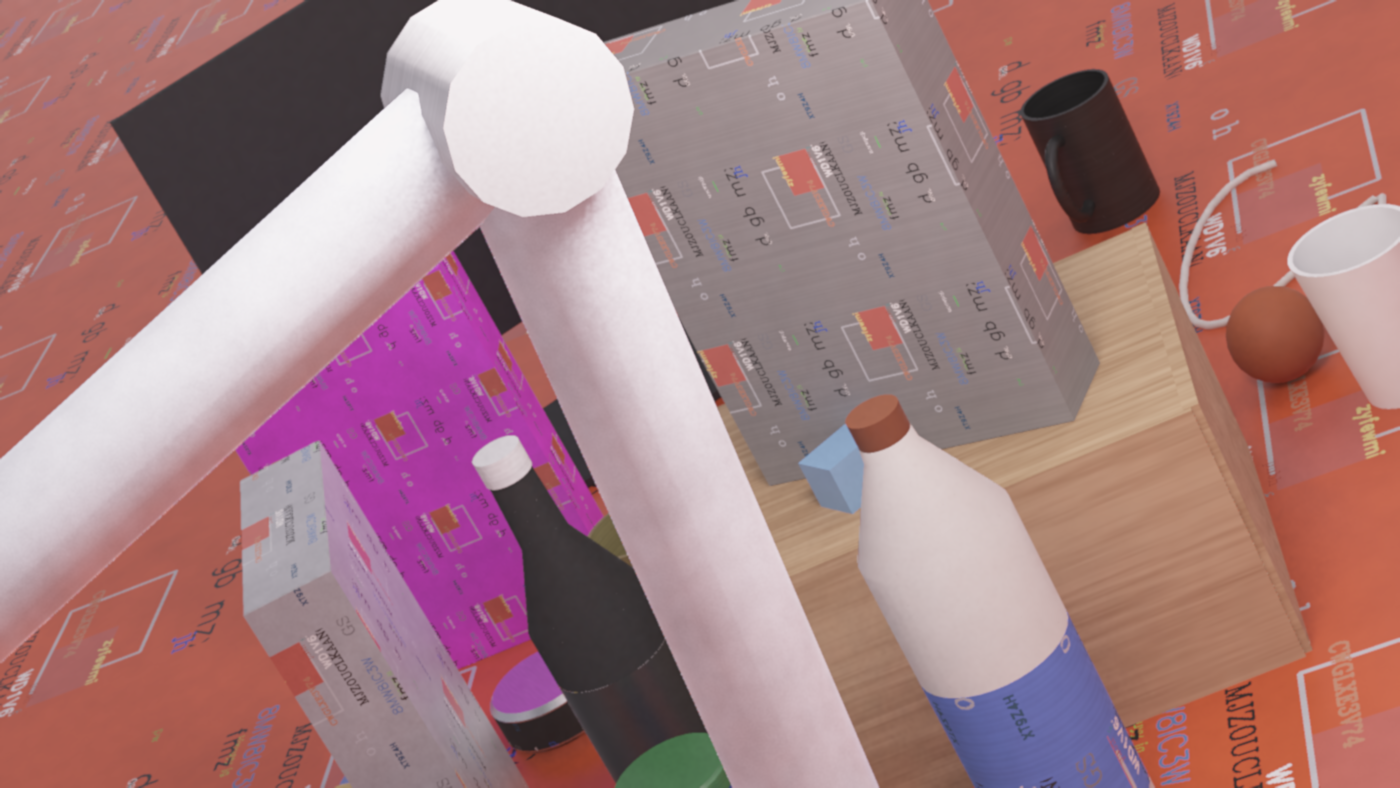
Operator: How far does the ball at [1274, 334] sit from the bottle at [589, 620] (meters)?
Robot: Approx. 0.53 m.
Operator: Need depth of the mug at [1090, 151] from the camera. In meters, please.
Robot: Approx. 2.40 m.
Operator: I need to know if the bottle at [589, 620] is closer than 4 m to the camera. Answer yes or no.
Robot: Yes.
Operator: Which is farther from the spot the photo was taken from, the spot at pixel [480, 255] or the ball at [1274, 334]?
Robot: The spot at pixel [480, 255].
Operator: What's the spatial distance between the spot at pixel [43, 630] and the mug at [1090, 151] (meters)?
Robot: Approx. 1.01 m.
